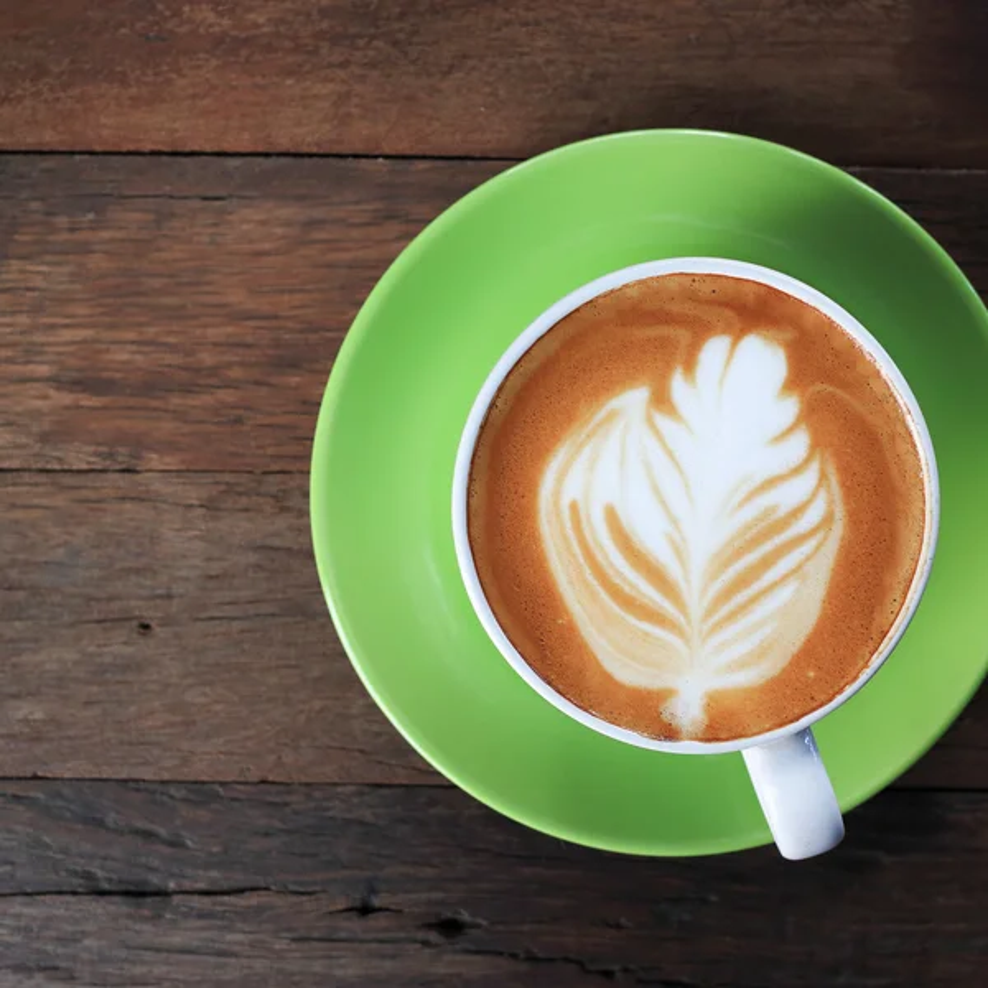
### What distance is the cup handle from the camera at? Reply in plain English.
Measured from the camera, the cup handle is 33.5 centimetres away.

### Give me the direct distance from the coffee cup located at 680,450 to the cup handle located at 796,796. Reply in plain English.
Going straight from the coffee cup located at 680,450 to the cup handle located at 796,796 covers 7.3 centimetres.

### The coffee cup located at 680,450 is how far from the camera? Reply in plain English.
Seen from the camera, the coffee cup located at 680,450 lies at a depth of 35.2 centimetres.

### distance from camera to the white ceramic cup located at 794,741? Reply in plain English.
The z-distance from the camera to the white ceramic cup located at 794,741 is 33.9 centimetres.

### Please report the distance between the lens and point 978,427. Reply in plain English.
Point 978,427 sits 36.8 centimetres from the camera.

### what depth is point 975,140 at
Reply in plain English.
From the lens, point 975,140 is about 40.8 centimetres away.

